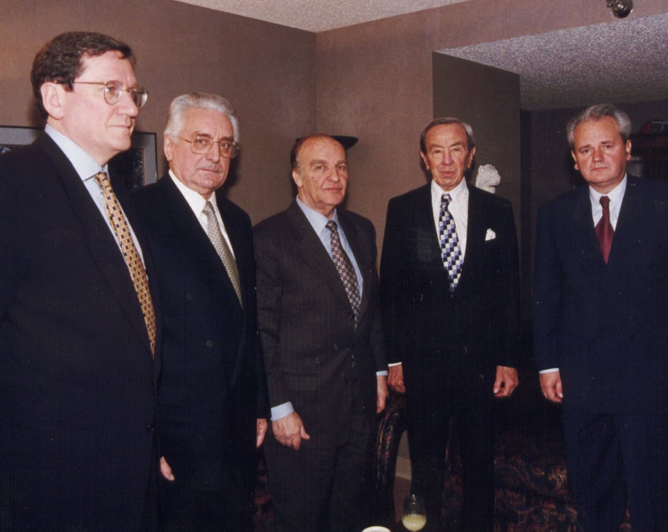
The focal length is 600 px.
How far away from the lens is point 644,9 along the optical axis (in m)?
3.08

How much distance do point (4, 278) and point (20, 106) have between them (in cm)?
199

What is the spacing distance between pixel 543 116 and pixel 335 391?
5882 millimetres

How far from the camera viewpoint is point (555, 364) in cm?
262

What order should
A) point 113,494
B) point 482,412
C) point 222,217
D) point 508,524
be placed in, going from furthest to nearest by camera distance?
point 508,524, point 482,412, point 222,217, point 113,494

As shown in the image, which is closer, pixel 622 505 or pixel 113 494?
pixel 113 494

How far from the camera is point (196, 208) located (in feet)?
7.11

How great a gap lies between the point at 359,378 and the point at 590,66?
3.24 meters

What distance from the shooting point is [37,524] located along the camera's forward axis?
1529 millimetres

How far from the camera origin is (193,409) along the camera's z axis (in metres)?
2.05

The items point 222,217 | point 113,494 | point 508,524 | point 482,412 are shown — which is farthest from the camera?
point 508,524

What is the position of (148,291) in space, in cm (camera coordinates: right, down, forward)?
(-54, 7, 174)

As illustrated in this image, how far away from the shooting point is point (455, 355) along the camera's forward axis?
2737mm

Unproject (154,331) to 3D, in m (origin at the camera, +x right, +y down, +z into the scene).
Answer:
(-0.52, 0.19, 1.76)

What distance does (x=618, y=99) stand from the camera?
244 inches

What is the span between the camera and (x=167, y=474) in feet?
6.54

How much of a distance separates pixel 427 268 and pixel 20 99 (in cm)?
219

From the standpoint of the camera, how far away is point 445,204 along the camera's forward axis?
112 inches

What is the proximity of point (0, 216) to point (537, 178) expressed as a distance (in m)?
6.91

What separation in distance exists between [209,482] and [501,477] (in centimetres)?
184

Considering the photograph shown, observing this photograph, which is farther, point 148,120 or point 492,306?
point 148,120

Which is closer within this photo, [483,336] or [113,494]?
[113,494]

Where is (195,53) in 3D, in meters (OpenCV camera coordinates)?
(-0.85, -1.31, 3.67)
